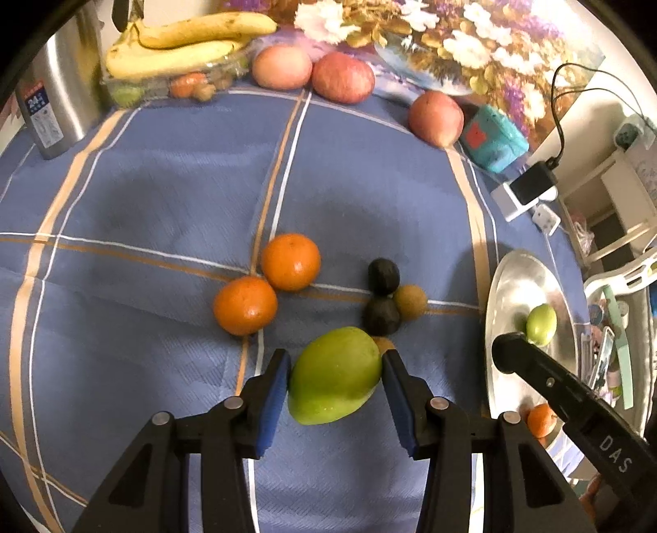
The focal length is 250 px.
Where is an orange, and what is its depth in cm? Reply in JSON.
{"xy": [245, 306], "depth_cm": 12.4}
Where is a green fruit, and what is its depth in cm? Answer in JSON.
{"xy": [336, 372], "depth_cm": 10.5}
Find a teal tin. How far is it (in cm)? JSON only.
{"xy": [491, 139], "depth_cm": 26.1}
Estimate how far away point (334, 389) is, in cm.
10.4
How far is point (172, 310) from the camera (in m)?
0.137
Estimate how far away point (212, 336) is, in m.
0.141
